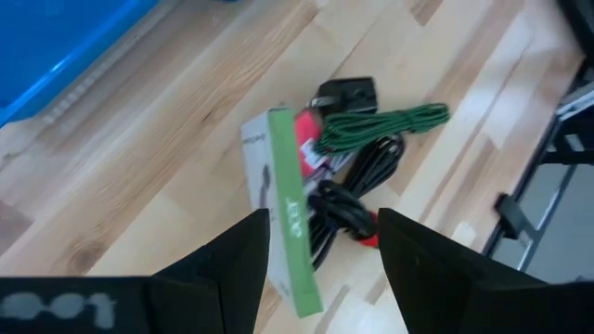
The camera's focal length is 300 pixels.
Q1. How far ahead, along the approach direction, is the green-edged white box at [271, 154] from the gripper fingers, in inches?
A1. 2.2 in

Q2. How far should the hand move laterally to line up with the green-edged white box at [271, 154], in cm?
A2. left 2.5 cm

